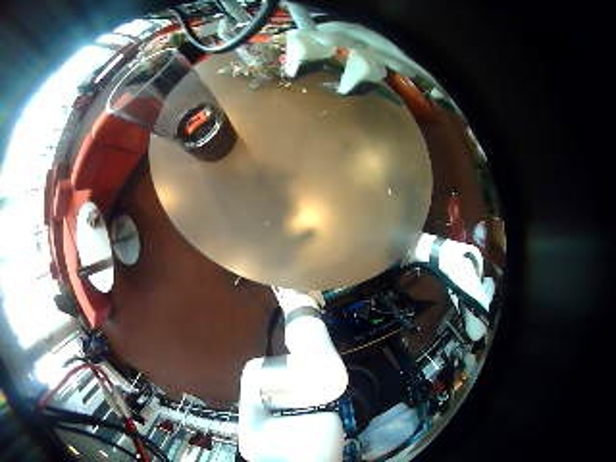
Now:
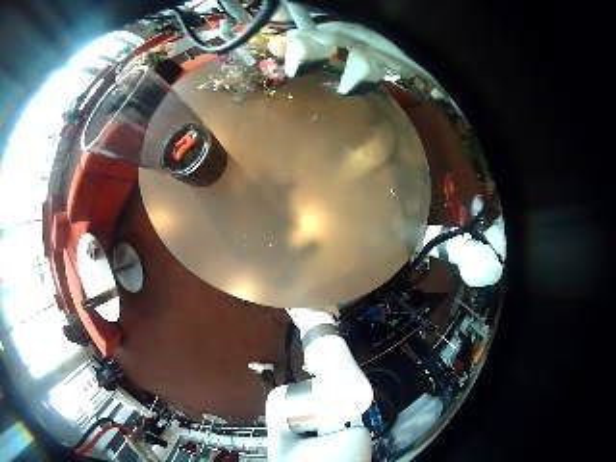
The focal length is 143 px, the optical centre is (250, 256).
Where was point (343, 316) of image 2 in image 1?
[328, 307]
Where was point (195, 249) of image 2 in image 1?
[194, 220]
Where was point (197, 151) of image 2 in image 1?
[208, 128]
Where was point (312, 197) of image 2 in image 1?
[313, 186]
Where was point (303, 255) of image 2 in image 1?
[299, 240]
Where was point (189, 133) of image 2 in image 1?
[203, 111]
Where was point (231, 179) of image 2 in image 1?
[237, 159]
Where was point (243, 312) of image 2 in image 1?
[233, 295]
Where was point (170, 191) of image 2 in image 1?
[178, 162]
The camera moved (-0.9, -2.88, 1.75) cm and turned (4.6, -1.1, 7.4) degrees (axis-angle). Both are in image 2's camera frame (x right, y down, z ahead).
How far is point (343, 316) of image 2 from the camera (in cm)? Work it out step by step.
Same point in image 1: (328, 307)
Lens distortion: too large to triangulate
Depth ≈ 40.2 cm
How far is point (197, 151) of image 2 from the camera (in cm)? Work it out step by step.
Same point in image 1: (208, 128)
Lens distortion: too large to triangulate
Depth ≈ 20.6 cm
